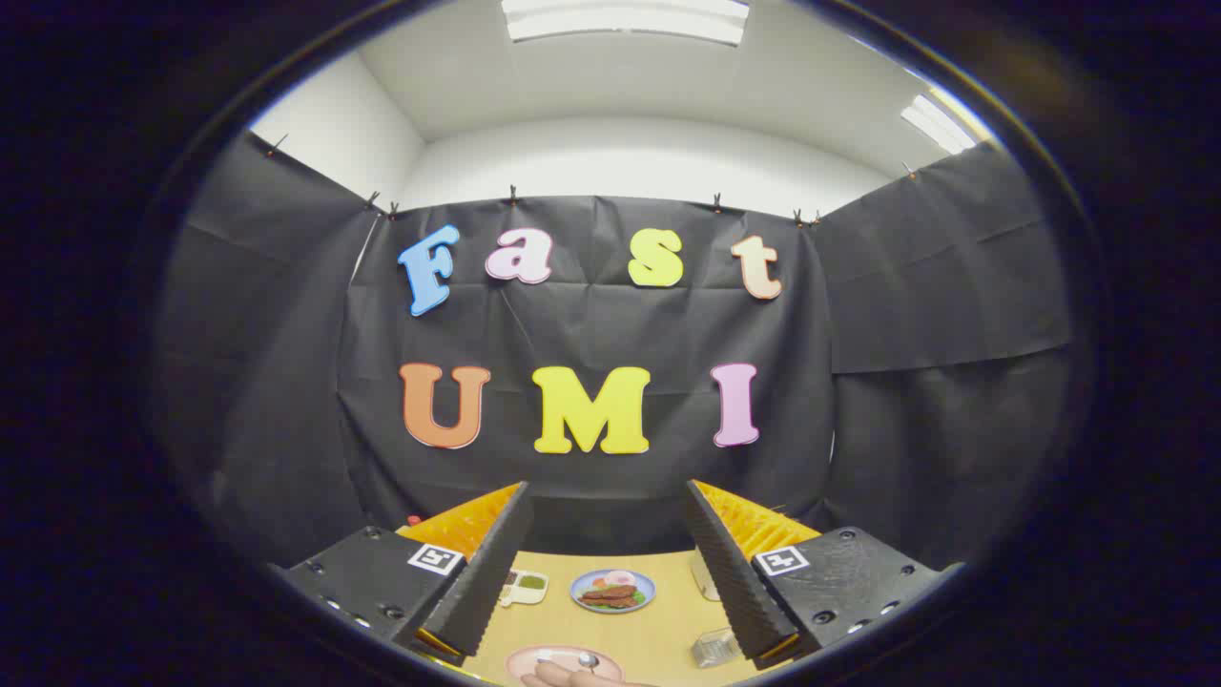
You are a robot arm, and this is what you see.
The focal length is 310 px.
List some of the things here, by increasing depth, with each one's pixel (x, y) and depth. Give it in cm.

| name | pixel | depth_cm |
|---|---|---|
| orange letter U | [419, 380] | 83.3 |
| yellow letter M | [618, 405] | 90.3 |
| blue letter F | [428, 257] | 93.1 |

